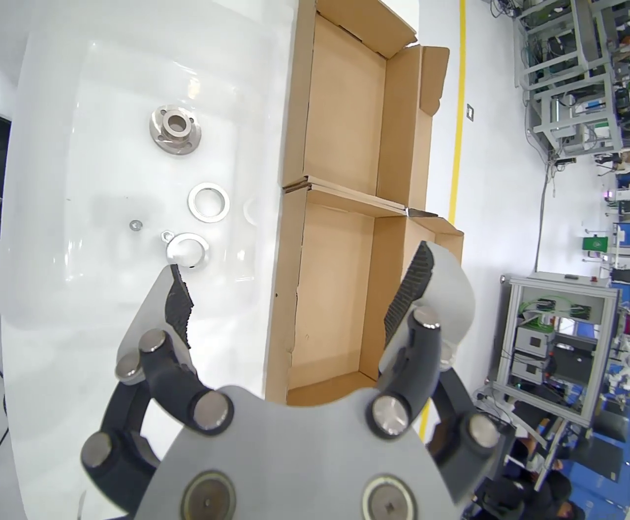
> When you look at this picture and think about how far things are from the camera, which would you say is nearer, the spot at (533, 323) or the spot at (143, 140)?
The spot at (143, 140).
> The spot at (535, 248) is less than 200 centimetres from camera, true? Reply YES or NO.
NO.
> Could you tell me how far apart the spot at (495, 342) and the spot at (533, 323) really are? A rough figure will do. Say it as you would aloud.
Forty centimetres.
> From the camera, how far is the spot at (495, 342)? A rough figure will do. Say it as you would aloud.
Two hundred thirty-four centimetres.
